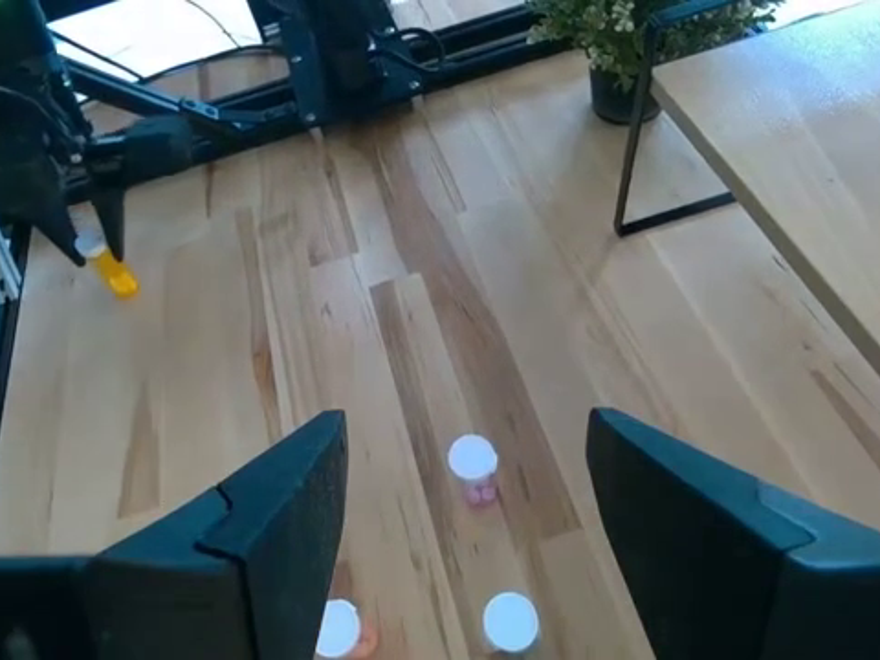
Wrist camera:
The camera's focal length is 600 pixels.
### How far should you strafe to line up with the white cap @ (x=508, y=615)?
Right by 3.2 centimeters.

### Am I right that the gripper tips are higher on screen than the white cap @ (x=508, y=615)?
Yes.

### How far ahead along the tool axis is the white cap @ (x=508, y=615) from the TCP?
12.6 centimeters.

